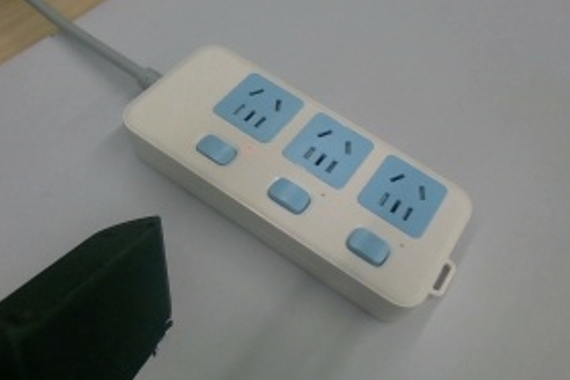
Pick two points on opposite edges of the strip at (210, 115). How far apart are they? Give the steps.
Physical size ≈ 7.3 cm
Edge pixels: (171, 179), (245, 61)
Apparent size = √((245 − 171)² + (179 − 61)²) = 139 px
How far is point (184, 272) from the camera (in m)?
0.205
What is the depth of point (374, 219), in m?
0.200
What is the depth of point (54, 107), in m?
0.237
